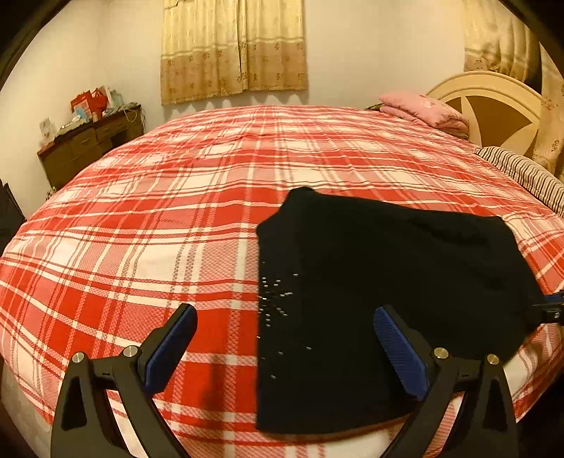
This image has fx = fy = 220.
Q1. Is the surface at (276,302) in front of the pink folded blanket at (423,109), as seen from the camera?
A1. Yep

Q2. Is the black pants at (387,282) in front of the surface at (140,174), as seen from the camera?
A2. Yep

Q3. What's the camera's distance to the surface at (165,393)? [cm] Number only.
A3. 10.5

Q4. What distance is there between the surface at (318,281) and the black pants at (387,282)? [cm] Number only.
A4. 4.7

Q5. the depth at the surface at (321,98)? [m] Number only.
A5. 1.894

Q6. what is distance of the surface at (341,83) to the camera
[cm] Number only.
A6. 176.2

